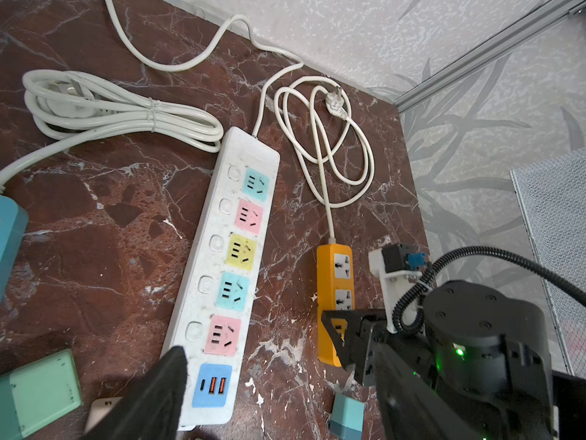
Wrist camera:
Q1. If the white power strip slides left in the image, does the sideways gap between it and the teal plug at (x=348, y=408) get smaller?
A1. no

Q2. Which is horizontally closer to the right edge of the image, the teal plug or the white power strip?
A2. the teal plug

